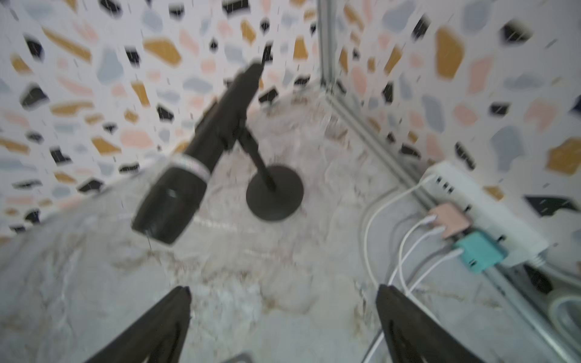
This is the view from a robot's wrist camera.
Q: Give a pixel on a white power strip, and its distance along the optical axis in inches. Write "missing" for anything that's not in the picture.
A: 480,207, 11.3 in
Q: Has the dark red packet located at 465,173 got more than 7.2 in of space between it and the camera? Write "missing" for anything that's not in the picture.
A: missing
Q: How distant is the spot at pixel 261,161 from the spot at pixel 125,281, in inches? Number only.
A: 12.8
